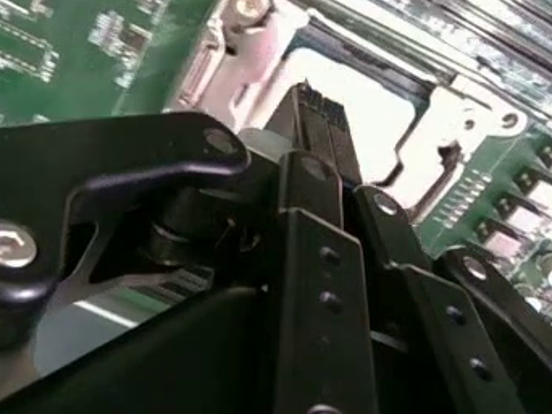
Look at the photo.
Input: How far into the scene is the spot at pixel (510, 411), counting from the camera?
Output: 0.082 m
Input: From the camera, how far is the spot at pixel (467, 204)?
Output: 0.200 m
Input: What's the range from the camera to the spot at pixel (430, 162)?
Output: 0.184 m
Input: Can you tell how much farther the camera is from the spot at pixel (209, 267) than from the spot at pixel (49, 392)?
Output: 0.051 m
